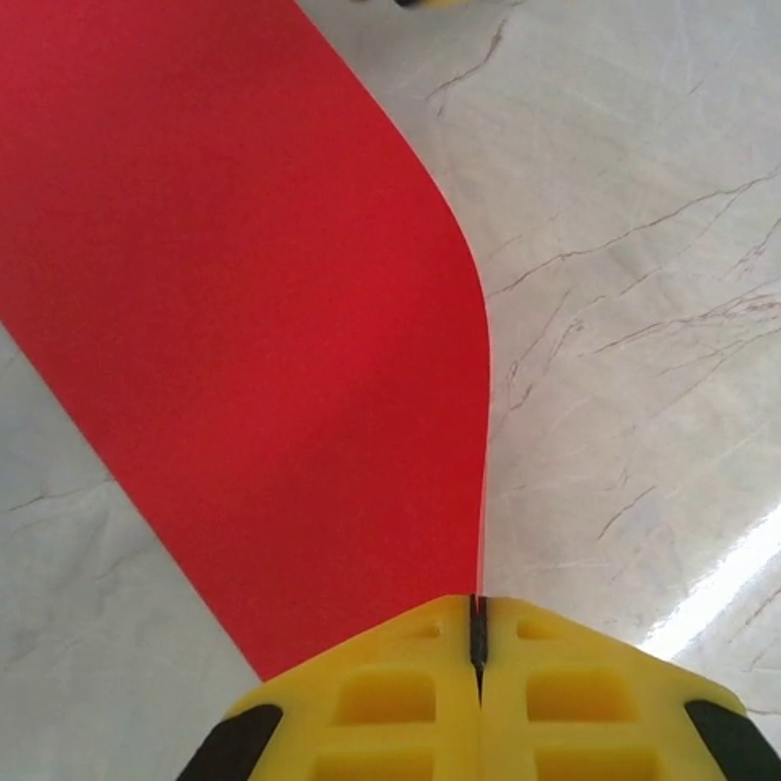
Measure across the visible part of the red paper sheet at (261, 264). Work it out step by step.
Real size ≈ 9.7 cm
Edge pixels: (66, 407), (412, 155)
Size in the image = √((412 − 66)² + (407 − 155)²) = 428 px
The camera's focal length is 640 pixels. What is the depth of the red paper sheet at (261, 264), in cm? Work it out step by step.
Depth = focal length × real size / size in the image = 640 × 9.7 / 428 = 14.5 cm
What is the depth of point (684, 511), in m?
0.147
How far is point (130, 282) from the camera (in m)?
0.144
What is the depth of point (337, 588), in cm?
13.9
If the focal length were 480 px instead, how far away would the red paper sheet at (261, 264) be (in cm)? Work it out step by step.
Depth = focal length × real size / size in the image = 480 × 9.7 / 428 = 10.9 cm
